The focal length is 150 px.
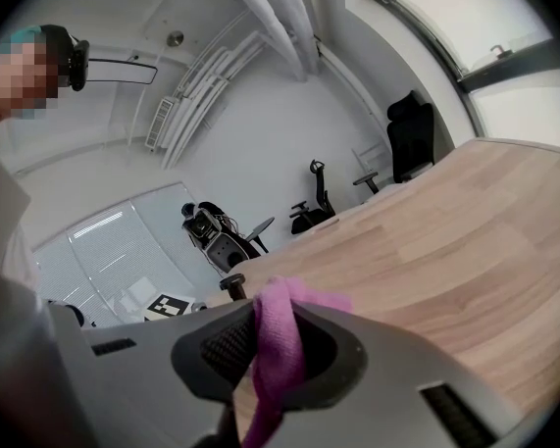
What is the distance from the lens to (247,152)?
220.8 centimetres

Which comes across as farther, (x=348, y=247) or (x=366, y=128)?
(x=366, y=128)

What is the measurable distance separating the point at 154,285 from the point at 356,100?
11.957 feet

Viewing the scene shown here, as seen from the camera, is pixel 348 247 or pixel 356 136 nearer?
pixel 348 247

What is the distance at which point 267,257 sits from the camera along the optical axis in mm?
703

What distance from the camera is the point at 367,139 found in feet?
5.28

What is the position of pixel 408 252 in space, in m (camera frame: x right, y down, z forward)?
(0.219, 0.047, 0.207)

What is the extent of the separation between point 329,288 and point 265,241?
2.53 metres

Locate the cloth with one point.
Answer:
(278, 352)

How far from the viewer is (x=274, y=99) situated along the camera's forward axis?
1759 mm

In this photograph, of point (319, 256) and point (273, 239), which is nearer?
point (319, 256)

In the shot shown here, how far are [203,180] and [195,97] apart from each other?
4.954 ft

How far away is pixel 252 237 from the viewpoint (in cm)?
177.5

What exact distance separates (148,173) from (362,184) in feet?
11.58

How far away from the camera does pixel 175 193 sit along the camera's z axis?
237.3cm

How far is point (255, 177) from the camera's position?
7.649 feet

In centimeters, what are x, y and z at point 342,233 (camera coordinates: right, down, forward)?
(18.7, 2.9, 42.4)

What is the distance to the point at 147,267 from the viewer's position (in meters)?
1.62
